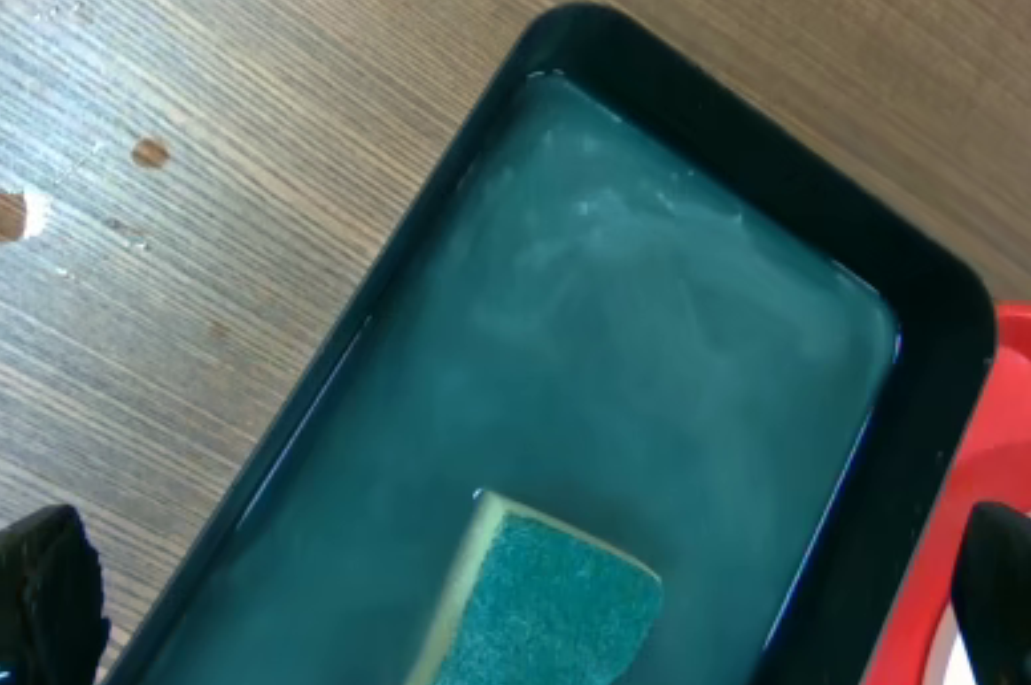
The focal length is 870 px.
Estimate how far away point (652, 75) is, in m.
0.275
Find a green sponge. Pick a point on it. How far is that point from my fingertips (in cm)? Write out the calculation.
Where the fingertips would meet: pixel (520, 553), depth ≈ 9.5 cm
Green sponge: pixel (554, 601), depth ≈ 24.1 cm
Ahead = object depth − fingertip depth = 24.1 − 9.5 = 14.6 cm
Right of the fingertips ≈ 0.8 cm
Down from the fingertips ≈ 6.5 cm
Distance = √(ahead² + right² + down²) = √(14.6² + 0.8² + 6.5²) = 16.0 cm
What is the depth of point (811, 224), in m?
0.301
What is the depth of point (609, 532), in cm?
27.5
